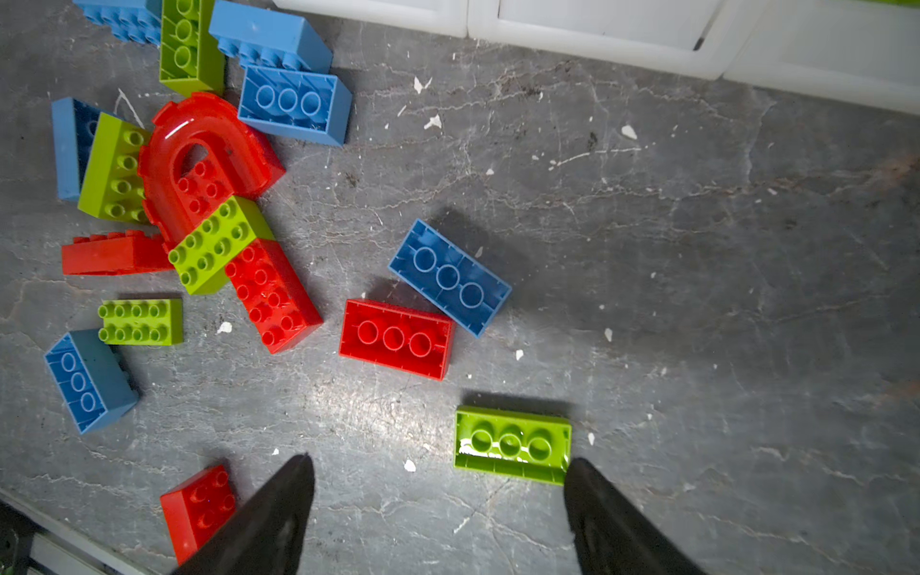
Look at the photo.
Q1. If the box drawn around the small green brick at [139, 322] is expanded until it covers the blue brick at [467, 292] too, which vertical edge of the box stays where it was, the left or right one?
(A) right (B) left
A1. (B)

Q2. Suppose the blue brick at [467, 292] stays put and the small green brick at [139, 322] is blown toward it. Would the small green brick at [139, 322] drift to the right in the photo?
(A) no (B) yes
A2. (B)

